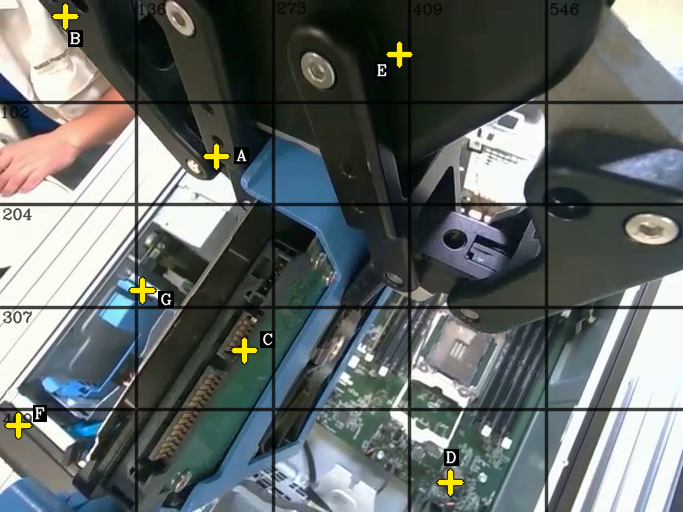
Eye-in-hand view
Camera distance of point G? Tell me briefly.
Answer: It's about 40.0 cm away.
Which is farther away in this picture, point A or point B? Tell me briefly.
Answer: Point A is further.
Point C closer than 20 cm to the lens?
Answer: Yes
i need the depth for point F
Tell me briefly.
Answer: Roughly 35.5 cm from the viewpoint.
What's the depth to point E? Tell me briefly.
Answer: 6.6 cm from the camera.
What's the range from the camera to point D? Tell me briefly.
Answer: Approximately 41.7 cm.
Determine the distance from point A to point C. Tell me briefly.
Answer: The distance is about 5.3 cm.
